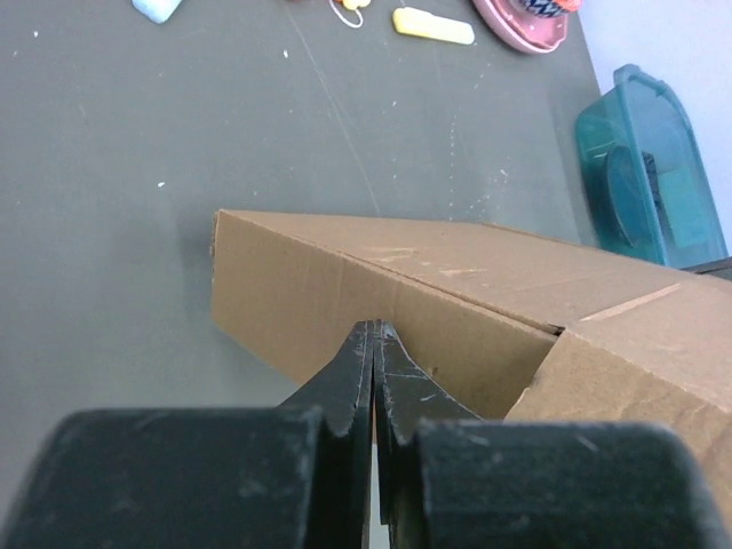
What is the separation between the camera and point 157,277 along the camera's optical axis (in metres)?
0.27

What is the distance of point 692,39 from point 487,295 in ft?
2.62

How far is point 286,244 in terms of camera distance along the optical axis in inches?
7.40

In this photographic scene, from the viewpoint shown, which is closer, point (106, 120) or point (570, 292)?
point (570, 292)

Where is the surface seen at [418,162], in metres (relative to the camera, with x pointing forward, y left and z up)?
(0.429, -0.044, 0.108)

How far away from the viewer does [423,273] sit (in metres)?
0.15

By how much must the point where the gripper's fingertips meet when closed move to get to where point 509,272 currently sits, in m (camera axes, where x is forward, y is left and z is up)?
(0.033, -0.055, 0.020)

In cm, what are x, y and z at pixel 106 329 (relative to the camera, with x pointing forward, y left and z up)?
(24.8, 14.8, -3.1)

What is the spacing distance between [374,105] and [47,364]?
1.053 feet

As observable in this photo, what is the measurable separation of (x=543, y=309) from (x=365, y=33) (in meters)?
0.38

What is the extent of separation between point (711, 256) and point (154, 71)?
30.32 inches

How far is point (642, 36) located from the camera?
73.3cm

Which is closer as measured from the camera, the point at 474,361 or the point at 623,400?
the point at 623,400

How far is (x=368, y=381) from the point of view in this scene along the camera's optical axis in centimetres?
9.5

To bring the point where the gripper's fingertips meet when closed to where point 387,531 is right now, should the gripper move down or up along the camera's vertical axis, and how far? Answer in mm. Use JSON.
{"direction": "down", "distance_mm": 24}

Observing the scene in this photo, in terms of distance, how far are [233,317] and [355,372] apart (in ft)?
0.47

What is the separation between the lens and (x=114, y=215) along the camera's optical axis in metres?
0.26

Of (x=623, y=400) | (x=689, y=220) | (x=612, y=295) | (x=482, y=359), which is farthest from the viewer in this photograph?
(x=689, y=220)

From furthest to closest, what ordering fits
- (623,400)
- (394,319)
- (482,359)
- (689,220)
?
(689,220)
(394,319)
(482,359)
(623,400)

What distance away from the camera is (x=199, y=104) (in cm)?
30.9

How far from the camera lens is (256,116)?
1.096ft

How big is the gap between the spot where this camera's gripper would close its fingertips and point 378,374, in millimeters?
49

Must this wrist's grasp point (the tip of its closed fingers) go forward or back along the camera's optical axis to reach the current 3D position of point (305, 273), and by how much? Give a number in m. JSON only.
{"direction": "forward", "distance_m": 0.031}

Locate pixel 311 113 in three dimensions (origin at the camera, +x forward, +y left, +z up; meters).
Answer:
(0.366, 0.049, 0.132)

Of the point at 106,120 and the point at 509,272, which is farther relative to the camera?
the point at 106,120

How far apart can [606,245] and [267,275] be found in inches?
21.79

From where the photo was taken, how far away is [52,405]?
22.7cm
